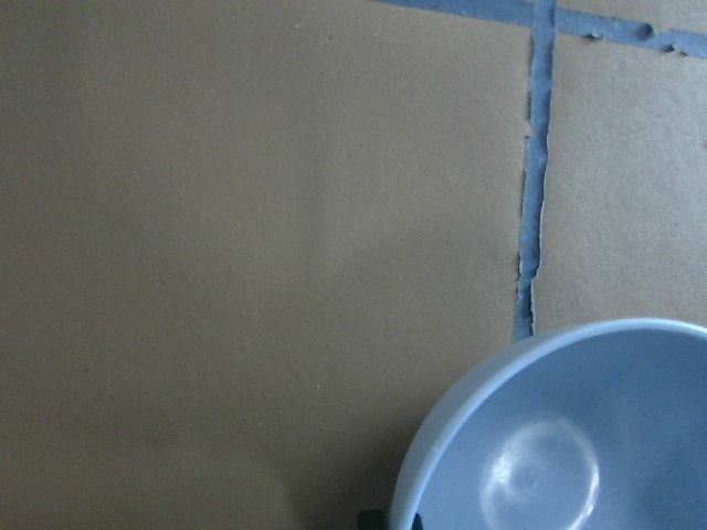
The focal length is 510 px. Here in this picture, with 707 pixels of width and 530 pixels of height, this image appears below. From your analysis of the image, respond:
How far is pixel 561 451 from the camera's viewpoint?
7.36 inches

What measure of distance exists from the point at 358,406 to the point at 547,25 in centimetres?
16.4

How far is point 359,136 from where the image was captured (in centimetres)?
18.6

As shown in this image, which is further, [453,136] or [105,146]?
[453,136]

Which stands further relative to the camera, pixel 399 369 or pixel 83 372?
pixel 399 369

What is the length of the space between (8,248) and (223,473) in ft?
0.334

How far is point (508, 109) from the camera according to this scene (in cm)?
19.8

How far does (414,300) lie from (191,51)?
11.7cm

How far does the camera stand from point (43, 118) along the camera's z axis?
16.6cm

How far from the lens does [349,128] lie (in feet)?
0.609

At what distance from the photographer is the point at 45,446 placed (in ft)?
0.543

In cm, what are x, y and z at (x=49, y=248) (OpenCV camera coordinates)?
(-9.9, -0.6, 16.6)

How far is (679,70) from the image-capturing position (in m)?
0.214

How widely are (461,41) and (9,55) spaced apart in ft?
0.508

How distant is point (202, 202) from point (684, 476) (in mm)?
191

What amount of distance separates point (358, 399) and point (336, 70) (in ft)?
0.390

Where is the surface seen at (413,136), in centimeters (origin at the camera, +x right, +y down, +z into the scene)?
(2.2, -4.9, 19.1)

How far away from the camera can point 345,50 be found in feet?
0.608

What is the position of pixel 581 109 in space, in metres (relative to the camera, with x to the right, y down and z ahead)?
(0.091, -0.063, 0.204)

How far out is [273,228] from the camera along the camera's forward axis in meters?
0.180

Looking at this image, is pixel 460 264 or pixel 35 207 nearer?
pixel 35 207
